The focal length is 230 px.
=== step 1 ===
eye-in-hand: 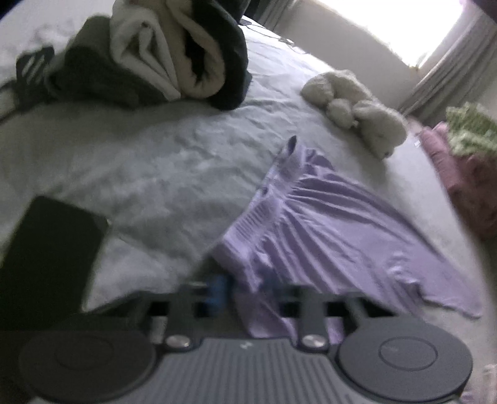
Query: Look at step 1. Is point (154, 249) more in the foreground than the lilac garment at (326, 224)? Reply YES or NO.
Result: YES
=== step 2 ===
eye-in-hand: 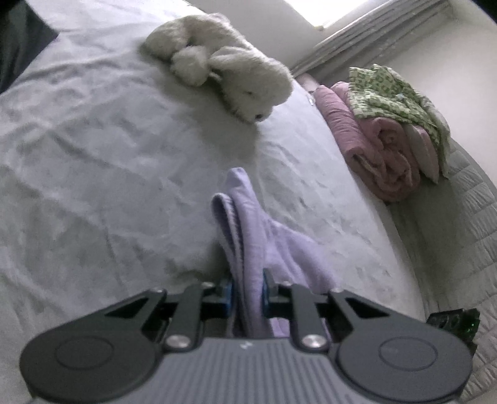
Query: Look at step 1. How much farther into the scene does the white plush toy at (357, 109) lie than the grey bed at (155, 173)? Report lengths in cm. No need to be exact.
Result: 25 centimetres
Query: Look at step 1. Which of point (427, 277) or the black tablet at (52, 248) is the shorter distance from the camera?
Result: the black tablet at (52, 248)
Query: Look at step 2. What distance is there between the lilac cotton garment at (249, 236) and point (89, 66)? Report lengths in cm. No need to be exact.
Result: 27 centimetres
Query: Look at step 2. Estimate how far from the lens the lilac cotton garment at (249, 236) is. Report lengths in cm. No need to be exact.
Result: 14 centimetres
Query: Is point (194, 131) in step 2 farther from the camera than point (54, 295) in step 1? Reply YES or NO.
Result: YES
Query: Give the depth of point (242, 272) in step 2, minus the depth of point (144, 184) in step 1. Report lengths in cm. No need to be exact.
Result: -5 centimetres
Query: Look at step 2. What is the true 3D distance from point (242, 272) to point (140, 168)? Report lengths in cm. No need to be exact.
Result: 13 centimetres
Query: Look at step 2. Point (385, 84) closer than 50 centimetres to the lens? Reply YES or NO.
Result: NO
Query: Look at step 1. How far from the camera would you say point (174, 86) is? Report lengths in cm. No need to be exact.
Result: 25 centimetres
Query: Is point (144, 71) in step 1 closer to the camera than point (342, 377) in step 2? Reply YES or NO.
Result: NO
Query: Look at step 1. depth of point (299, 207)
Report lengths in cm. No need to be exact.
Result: 24 centimetres
